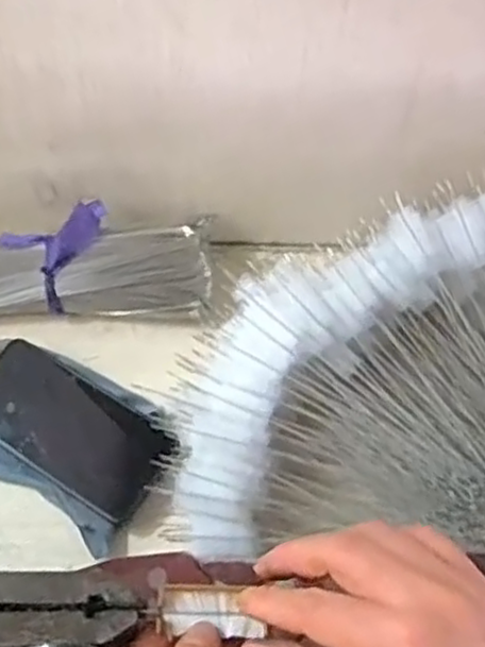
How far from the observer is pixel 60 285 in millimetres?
598

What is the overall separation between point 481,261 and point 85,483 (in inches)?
13.32

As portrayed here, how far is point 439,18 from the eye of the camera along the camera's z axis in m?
0.537

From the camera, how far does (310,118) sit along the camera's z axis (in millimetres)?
580

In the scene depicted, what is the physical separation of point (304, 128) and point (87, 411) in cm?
26.8

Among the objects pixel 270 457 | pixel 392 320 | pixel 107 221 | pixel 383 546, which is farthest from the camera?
pixel 107 221

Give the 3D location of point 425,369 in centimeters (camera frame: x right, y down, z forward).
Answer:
(13.5, 3.5, 57.1)

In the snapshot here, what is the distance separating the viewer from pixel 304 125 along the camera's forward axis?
1.916 feet

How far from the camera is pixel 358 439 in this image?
0.537 m

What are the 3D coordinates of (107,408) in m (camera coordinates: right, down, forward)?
(-0.100, 0.064, 0.552)

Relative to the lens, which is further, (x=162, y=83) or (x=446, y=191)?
(x=446, y=191)

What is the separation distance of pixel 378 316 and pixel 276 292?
0.263ft

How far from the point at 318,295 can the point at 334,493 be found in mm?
143

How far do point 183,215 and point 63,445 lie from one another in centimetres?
22.3

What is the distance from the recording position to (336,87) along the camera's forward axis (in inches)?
22.24

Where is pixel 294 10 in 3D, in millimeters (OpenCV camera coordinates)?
(33, -208, 522)

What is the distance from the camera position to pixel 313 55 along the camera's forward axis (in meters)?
0.547

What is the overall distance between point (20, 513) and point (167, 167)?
0.294 meters

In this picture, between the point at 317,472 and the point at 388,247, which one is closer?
the point at 317,472

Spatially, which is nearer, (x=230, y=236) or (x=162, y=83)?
(x=162, y=83)

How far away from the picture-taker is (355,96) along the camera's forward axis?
1.873 feet

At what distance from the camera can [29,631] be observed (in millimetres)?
320

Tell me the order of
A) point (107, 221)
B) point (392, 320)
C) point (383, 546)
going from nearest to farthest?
point (383, 546) < point (392, 320) < point (107, 221)
